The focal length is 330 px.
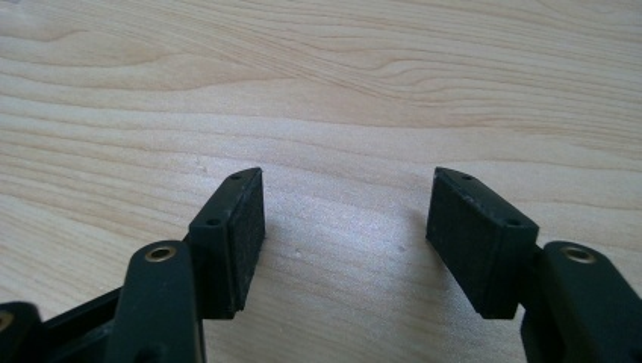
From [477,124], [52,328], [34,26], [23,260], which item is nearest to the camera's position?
[52,328]

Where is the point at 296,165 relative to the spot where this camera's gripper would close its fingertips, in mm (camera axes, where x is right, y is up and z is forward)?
(-18, 12, 11)

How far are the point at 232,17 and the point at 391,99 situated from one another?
0.092m

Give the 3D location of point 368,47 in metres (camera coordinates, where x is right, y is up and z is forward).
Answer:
(0.023, 0.063, 0.154)

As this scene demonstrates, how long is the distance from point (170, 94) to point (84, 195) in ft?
0.172

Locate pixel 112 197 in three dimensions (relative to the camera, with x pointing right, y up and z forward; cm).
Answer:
(-7.4, -0.6, 11.7)

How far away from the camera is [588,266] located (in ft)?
0.201

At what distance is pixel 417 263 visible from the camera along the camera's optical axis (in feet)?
0.347

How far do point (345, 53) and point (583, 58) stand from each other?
0.356ft

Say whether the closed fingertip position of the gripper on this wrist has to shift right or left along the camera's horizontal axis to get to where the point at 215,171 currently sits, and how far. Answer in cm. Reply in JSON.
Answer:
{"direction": "left", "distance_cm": 4.8}

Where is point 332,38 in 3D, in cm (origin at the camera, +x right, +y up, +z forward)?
(0.6, 6.8, 15.7)

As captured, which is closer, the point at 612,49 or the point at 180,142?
the point at 180,142

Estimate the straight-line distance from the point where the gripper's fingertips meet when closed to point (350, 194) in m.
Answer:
0.006

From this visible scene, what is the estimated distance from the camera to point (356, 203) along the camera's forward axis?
0.116 metres

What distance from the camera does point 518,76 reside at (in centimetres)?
14.4

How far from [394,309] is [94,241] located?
0.330ft

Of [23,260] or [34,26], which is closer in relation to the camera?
[23,260]

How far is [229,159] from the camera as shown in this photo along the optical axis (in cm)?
12.5

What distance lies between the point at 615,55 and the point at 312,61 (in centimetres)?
13.9

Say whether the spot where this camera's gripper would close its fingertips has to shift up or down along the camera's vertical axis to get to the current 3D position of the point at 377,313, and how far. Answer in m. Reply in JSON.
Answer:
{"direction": "down", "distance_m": 0.033}

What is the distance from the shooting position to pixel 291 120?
13.4 centimetres

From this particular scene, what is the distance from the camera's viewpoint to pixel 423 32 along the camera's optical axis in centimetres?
15.9

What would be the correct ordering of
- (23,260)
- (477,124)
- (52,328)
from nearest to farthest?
(52,328), (23,260), (477,124)

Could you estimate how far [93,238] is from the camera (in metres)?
0.110

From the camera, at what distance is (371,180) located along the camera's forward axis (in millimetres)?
121

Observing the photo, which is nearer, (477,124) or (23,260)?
(23,260)

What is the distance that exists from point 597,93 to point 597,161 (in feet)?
0.120
